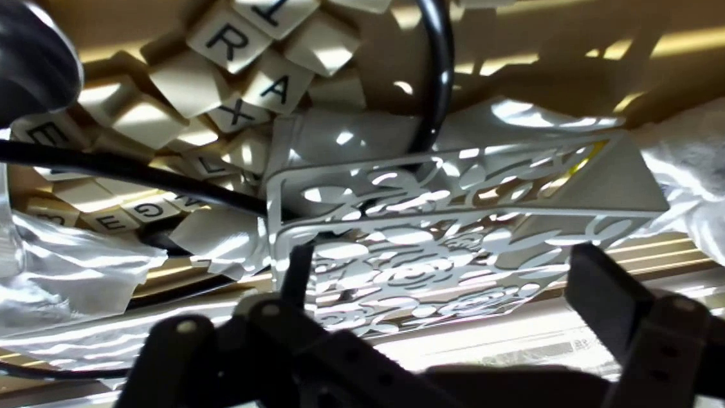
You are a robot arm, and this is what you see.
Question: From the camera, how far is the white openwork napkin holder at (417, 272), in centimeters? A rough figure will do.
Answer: That's 22 cm.

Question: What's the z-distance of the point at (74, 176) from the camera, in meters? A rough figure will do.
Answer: It's roughly 0.18 m from the lens.

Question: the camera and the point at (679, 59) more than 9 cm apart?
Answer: yes

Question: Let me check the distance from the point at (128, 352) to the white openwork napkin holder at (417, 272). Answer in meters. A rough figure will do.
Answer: About 0.27 m, straight-line.

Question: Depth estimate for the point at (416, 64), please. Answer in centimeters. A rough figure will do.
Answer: Close to 17 cm.

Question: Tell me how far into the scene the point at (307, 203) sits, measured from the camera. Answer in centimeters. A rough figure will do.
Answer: Estimated at 19 cm.

